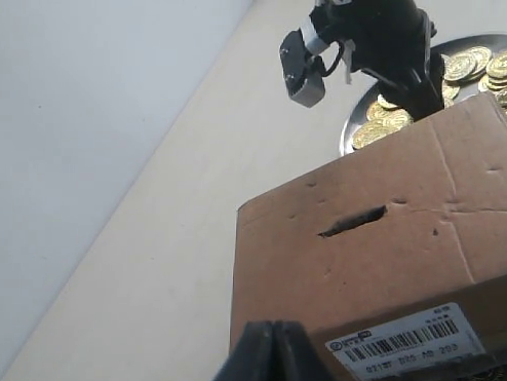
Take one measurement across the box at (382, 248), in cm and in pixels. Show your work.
Real size ≈ 15.7 cm
Edge pixels: (341, 159), (444, 380)
Size in the image = √((444 - 341)² + (380 - 159)²) = 244 px
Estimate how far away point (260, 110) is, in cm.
69.0
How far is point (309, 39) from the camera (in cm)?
38.6
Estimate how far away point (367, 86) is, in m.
0.58
